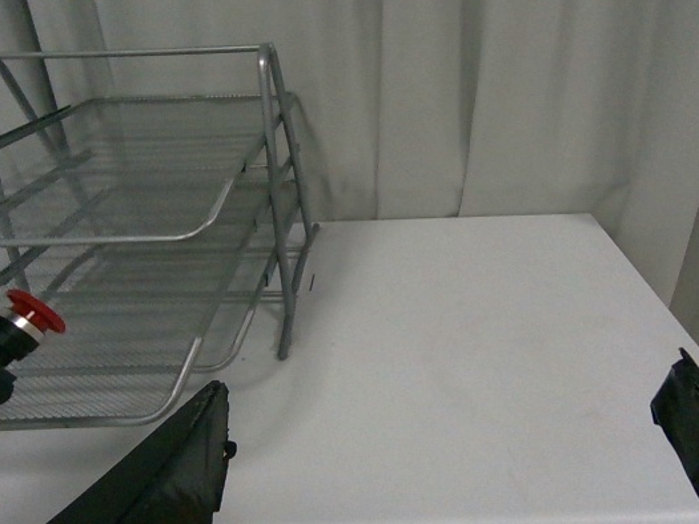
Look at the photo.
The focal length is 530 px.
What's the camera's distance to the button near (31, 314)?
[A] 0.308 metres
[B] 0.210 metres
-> [A] 0.308 metres
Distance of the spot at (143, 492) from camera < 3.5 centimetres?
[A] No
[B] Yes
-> [A] No
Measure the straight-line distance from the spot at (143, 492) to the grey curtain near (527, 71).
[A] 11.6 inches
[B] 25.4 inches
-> [B] 25.4 inches
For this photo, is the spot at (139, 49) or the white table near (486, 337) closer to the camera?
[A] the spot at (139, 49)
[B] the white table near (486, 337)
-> [B] the white table near (486, 337)
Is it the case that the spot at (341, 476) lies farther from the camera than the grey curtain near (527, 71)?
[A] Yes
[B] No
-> [B] No
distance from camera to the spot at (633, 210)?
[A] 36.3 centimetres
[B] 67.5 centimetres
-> [B] 67.5 centimetres
